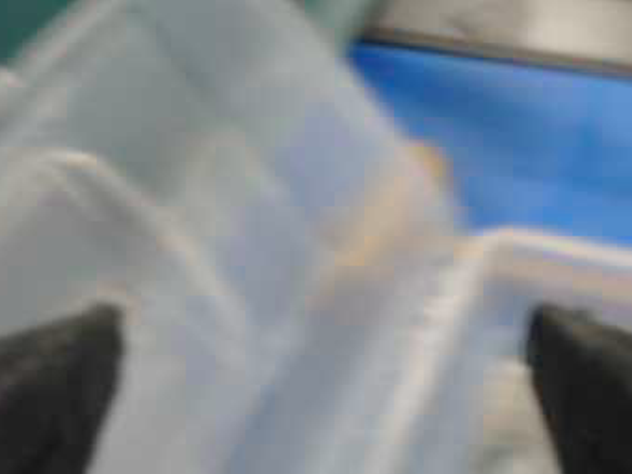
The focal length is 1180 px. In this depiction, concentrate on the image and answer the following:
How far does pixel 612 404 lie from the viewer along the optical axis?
0.421ft

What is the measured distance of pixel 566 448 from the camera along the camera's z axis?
0.148 m

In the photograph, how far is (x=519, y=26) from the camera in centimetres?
74.2

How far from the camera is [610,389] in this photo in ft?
0.422

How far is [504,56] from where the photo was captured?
2.343 ft

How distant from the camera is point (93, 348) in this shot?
0.498ft

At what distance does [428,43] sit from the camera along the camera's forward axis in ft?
2.400

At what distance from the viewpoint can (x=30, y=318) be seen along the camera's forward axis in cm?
43.5
